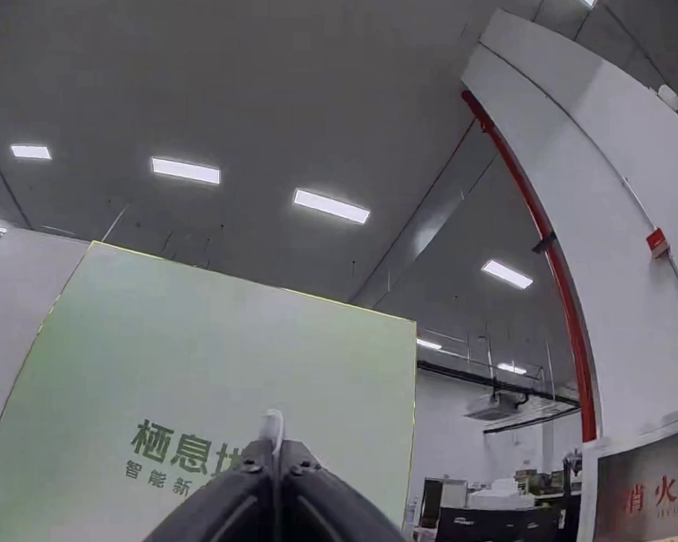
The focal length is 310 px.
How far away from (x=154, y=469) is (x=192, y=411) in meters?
0.18

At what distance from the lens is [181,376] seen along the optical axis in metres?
0.70

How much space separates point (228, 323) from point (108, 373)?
37.2cm

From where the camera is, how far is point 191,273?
2.989ft

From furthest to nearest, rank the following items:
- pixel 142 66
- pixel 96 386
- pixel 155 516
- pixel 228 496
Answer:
pixel 142 66, pixel 96 386, pixel 155 516, pixel 228 496

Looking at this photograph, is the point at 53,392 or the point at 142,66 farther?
the point at 142,66

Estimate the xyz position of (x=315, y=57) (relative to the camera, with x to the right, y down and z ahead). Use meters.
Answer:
(-0.124, -2.138, 2.685)

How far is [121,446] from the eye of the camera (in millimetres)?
526

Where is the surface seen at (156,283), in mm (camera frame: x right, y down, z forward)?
(-553, 25, 842)

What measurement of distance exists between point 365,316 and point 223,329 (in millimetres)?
473

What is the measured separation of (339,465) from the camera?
27.76 inches

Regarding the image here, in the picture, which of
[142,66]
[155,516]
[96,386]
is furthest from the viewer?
[142,66]

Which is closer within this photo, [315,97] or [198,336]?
[198,336]

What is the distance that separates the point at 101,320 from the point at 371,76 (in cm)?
316.0

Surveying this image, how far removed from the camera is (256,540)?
0.214 ft

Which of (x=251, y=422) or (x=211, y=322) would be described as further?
(x=211, y=322)

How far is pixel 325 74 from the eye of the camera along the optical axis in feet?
9.30

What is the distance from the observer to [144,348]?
0.70 m

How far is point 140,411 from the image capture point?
60.0 cm

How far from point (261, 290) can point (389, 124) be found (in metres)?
2.91

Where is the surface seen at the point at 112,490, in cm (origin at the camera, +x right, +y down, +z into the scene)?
(-49.8, 49.5, 45.1)

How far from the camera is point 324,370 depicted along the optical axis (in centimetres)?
87.1

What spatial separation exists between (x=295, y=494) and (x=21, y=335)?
1015mm
